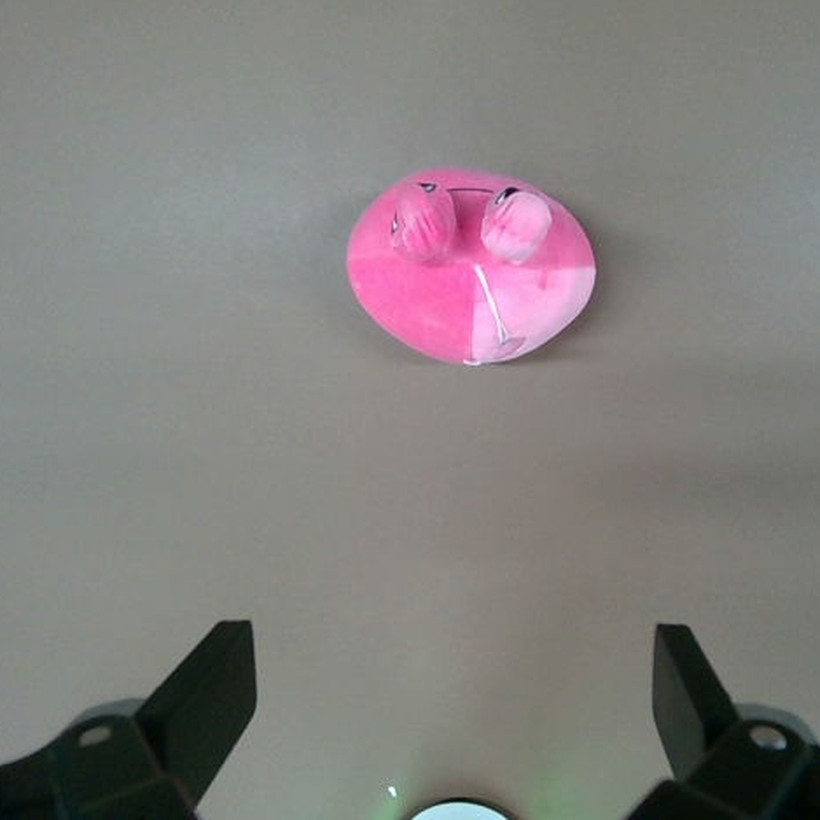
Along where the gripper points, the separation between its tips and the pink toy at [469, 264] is 0.308 meters.
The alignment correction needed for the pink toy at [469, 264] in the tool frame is 0.009 meters to the left and 0.133 meters up.
